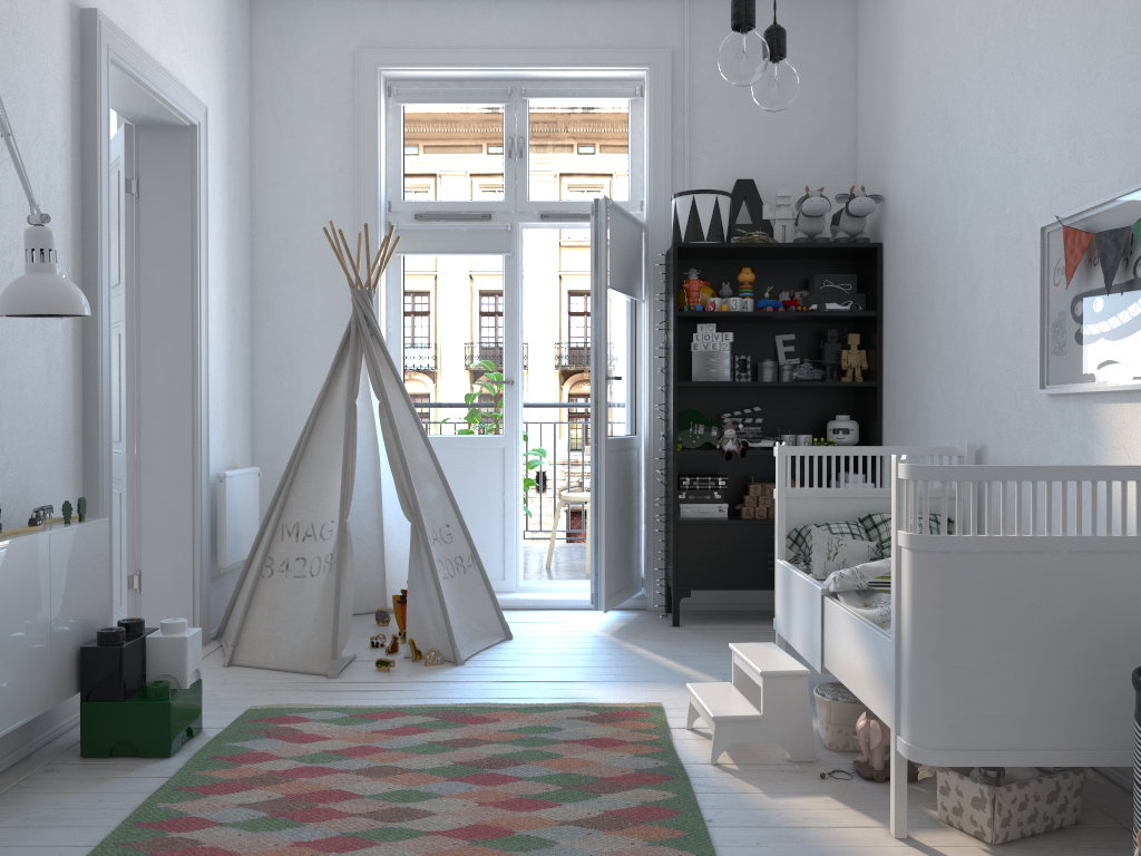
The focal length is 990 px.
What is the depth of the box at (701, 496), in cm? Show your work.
Edges: (677, 496), (725, 496)
Physical size ≈ 22.2 cm
Size in the image = 725 − 677 = 48 px
Distance from the camera = focal length × physical size / size in the image = 990 × 22.2 / 48 = 457.9 cm
